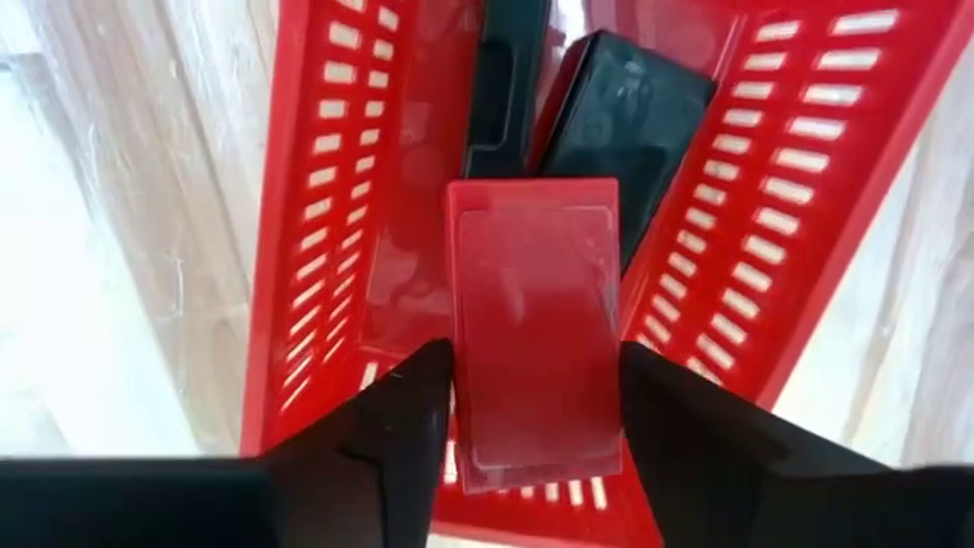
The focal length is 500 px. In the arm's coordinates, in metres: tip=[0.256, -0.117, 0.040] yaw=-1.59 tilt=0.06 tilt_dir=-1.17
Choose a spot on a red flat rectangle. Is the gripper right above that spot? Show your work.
Red flat rectangle: pixel (536, 329)
Where the gripper would land: (535, 362)
Offset right in the picture: about -0.002 m
Offset up in the picture: about 0.012 m
Picture right, in the arm's axes = (cos(yaw), sin(yaw)) = (cos(-1.59), sin(-1.59)) = (-0.019, -1.000)
Picture up, in the arm's axes = (-sin(yaw), cos(yaw)) = (1.000, -0.019)
Move = offset right * picture right + offset up * picture up = -0.002 * (-0.019, -1.000) + 0.012 * (1.000, -0.019) = (0.012, 0.002) m
Goal = tip + move = (0.256, -0.117) + (0.012, 0.002) = (0.268, -0.115) m
Length of the move = sqrt(0.012^2 + 0.002^2) = 0.012 m
Lined up (within 0.02 m)? 0.012 < 0.02, so yes
